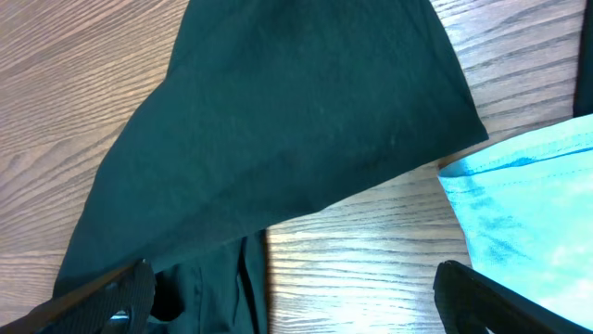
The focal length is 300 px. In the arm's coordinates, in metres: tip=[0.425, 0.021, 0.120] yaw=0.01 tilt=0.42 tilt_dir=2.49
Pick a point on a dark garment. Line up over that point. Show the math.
Dark garment: pixel (309, 101)
Spot straight below the gripper: (354, 185)
Offset right in the image: about -0.033 m
Offset up in the image: about 0.059 m
Image right, in the arm's axes = (cos(yaw), sin(yaw)) = (cos(0.01), sin(0.01)) = (1.000, 0.010)
Image up, in the arm's axes = (-sin(yaw), cos(yaw)) = (-0.010, 1.000)
Move = offset right * image right + offset up * image up = -0.033 * (1.000, 0.010) + 0.059 * (-0.010, 1.000) = (-0.034, 0.059) m
Target = tip + move = (0.425, 0.021) + (-0.034, 0.059) = (0.391, 0.080) m
Length of the move = sqrt((-0.034)^2 + 0.059^2) = 0.068 m
Lined up before the move (within 0.02 m)? 0.068 >= 0.02, so no
